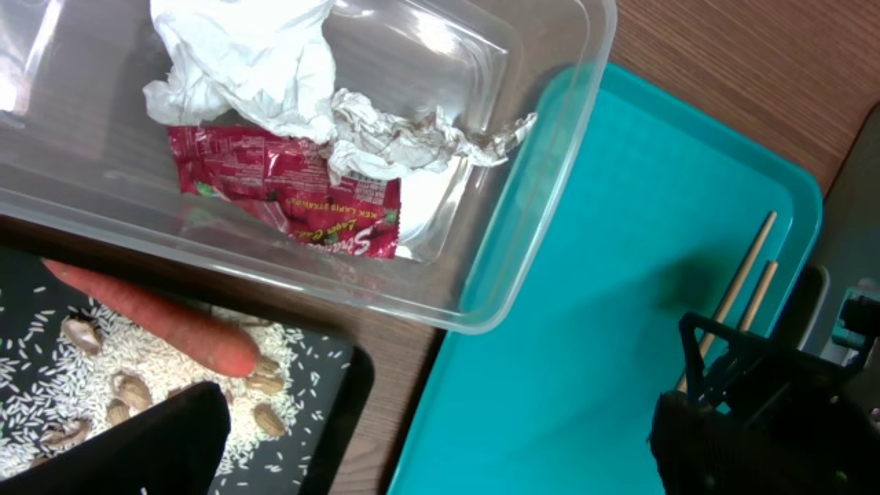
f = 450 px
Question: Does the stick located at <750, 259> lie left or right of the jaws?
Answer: Right.

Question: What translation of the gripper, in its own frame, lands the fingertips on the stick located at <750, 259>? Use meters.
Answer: 0.279 m to the right, 0.112 m down, 0.285 m forward.

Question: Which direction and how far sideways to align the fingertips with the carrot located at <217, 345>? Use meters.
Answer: 0.135 m to the left.

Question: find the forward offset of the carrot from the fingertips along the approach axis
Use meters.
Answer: 0.145 m.

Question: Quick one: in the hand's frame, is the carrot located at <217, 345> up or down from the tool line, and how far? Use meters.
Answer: 0.099 m down.

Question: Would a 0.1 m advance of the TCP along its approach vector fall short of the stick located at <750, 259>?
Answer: Yes.

